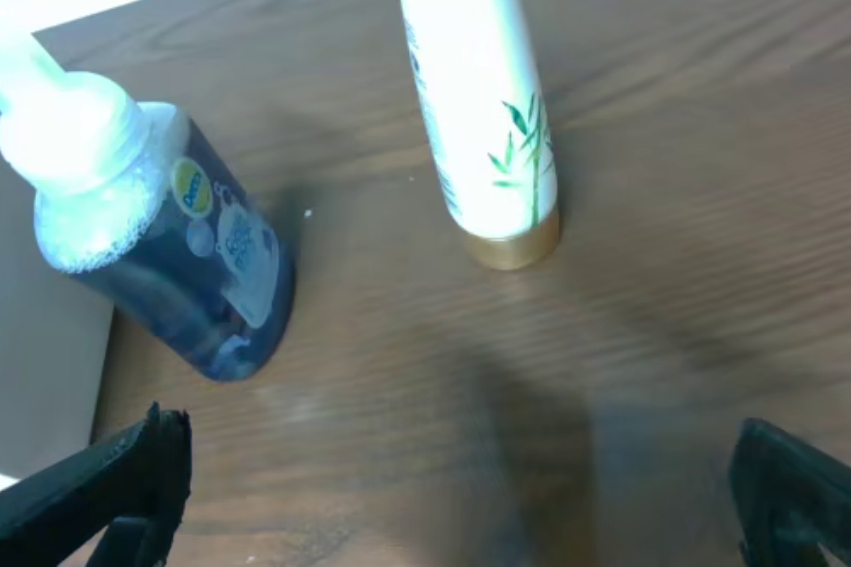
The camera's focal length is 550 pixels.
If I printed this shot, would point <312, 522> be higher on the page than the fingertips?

No.

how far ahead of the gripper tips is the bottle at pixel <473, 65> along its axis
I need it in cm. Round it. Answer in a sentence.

The forward distance from the fingertips along the approach axis to the bottle at pixel <473, 65> is 11 cm.

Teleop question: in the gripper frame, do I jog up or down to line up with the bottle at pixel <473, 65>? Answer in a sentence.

In the gripper frame, the vertical direction toward the bottle at pixel <473, 65> is up.

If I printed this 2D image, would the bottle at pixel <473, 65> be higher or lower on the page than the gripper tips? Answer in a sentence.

In the 2D image, the bottle at pixel <473, 65> appears higher than the gripper tips.

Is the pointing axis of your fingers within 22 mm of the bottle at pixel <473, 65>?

no

